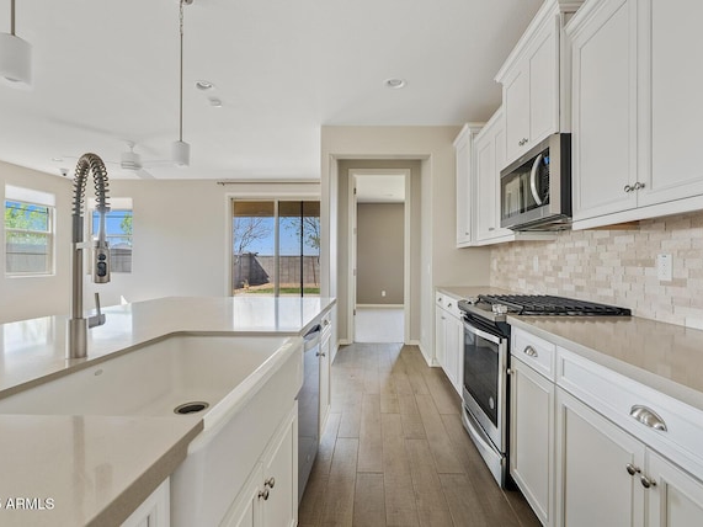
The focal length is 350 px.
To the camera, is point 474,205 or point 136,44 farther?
point 474,205

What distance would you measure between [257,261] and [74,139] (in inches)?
132

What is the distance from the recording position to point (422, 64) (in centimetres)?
262

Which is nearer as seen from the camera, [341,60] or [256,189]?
[341,60]

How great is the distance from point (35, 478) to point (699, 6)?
1798mm

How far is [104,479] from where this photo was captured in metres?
0.42

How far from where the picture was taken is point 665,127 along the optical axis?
1.11 meters

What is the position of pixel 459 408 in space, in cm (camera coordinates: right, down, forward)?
(87, 115, 274)

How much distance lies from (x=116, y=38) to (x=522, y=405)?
10.9ft

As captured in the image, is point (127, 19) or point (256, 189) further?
point (256, 189)

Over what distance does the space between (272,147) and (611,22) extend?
4022mm

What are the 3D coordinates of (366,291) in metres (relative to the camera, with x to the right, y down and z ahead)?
(0.39, 0.69, 8.63)

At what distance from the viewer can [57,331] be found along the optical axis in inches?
50.4

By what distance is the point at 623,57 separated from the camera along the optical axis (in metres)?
1.27

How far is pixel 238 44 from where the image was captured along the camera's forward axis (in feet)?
7.97

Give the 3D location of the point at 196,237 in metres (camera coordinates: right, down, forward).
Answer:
(-2.99, -0.51, 6.79)

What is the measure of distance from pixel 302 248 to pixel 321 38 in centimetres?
476

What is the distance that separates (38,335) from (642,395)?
1868 millimetres

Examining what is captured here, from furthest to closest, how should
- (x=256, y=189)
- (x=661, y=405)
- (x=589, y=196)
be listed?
(x=256, y=189), (x=589, y=196), (x=661, y=405)

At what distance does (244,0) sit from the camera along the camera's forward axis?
6.60 feet

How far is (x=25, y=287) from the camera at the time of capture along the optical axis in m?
5.76

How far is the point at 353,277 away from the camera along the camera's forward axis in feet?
15.8

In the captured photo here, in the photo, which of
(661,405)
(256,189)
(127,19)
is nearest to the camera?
(661,405)
